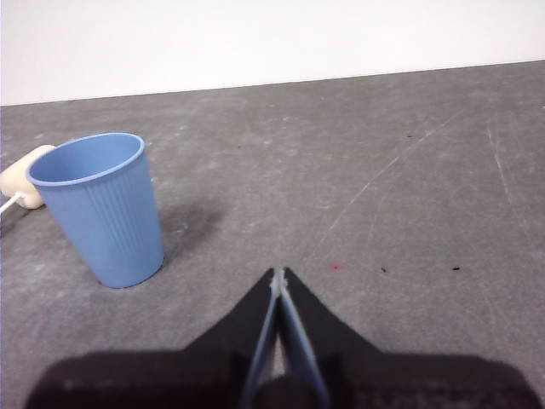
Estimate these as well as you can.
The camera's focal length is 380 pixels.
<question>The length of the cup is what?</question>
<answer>119 mm.</answer>
